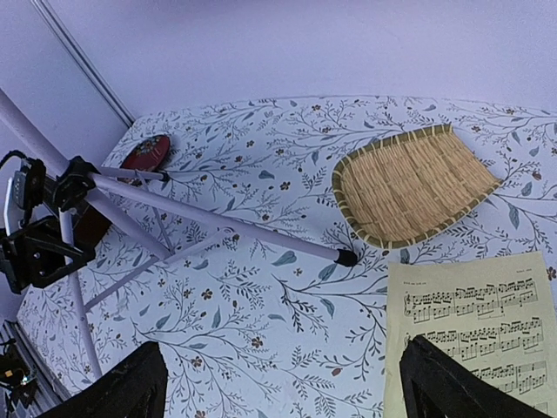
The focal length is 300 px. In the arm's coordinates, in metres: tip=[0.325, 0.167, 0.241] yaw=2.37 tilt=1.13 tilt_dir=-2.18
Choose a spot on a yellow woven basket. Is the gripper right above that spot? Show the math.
Yellow woven basket: at (403, 187)
Going straight down, the gripper lands at: (355, 384)
Gap right in the image ~ 0.101 m
Gap up in the image ~ 0.235 m
Image right, in the arm's axes = (cos(yaw), sin(yaw)) = (cos(2.37), sin(2.37)) = (-0.717, 0.697)
Image up, in the arm's axes = (-sin(yaw), cos(yaw)) = (-0.697, -0.717)
Move = gap right * image right + gap up * image up = 0.101 * (-0.717, 0.697) + 0.235 * (-0.697, -0.717) = (-0.236, -0.098) m
Goal = tip + move = (0.325, 0.167) + (-0.236, -0.098) = (0.089, 0.069) m
Length of the move = sqrt((-0.236)**2 + (-0.098)**2) = 0.256 m
Lined up (within 0.02 m)? 0.256 >= 0.02, so no
